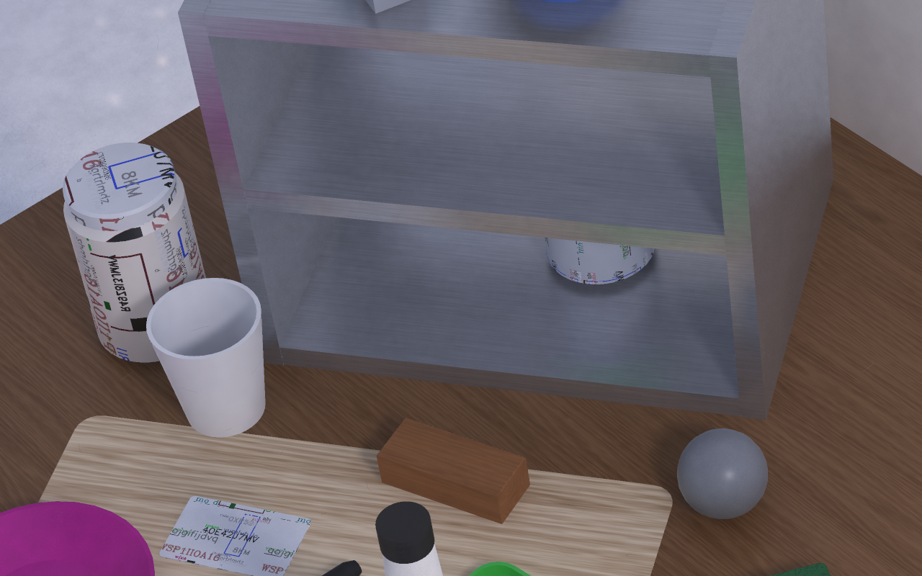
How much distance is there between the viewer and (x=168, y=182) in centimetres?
206.1

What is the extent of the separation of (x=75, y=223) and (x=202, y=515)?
213 mm

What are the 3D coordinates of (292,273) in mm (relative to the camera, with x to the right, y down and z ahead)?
(-114, -9, 2121)

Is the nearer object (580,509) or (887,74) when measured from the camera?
(580,509)

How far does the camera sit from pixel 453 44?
6.154 ft

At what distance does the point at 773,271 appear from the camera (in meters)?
2.00

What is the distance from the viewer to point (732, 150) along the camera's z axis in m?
1.87

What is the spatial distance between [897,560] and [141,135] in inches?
70.71

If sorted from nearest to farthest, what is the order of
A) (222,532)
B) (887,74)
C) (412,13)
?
1. (412,13)
2. (222,532)
3. (887,74)

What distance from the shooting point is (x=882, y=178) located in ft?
7.16

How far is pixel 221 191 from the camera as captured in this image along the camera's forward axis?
2.02m

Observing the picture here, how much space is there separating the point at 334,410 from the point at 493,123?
0.22 metres

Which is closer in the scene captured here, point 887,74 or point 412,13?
point 412,13

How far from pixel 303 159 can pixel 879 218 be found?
410mm

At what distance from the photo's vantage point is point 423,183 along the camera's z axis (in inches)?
78.55

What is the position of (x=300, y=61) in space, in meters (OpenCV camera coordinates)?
(-0.107, -0.151, 2.092)

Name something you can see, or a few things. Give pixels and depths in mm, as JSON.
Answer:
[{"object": "card", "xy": [235, 538], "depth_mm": 2011}, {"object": "block", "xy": [454, 470], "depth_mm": 1994}]

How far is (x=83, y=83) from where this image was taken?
3658 mm
